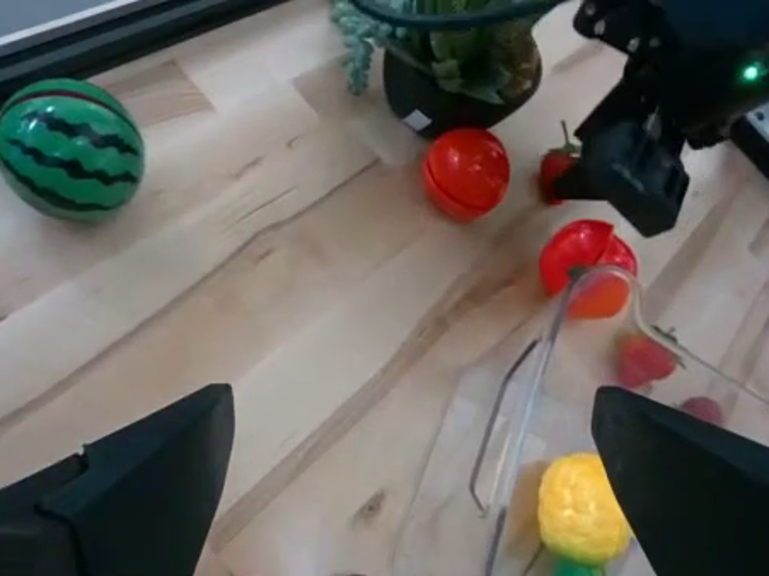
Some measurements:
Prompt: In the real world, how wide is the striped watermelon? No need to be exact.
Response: About 59 mm

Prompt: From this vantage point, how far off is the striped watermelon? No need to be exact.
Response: About 231 mm

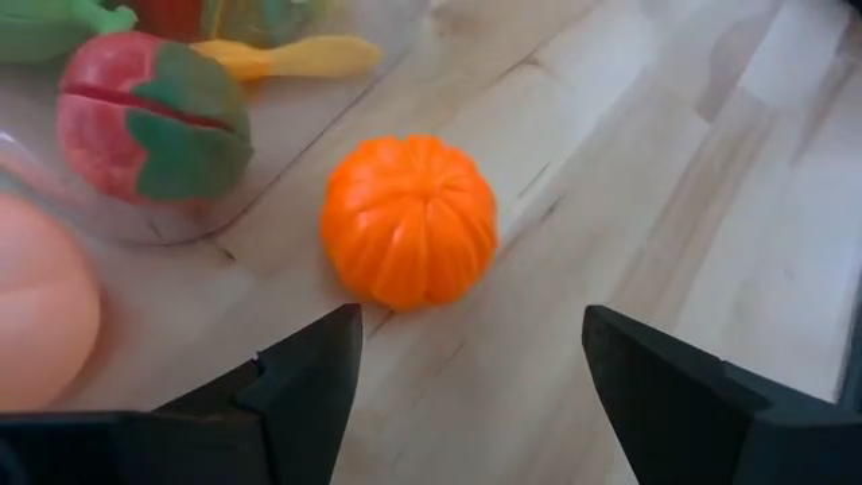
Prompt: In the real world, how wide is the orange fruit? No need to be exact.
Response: About 49 mm

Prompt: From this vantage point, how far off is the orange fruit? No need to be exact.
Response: About 111 mm

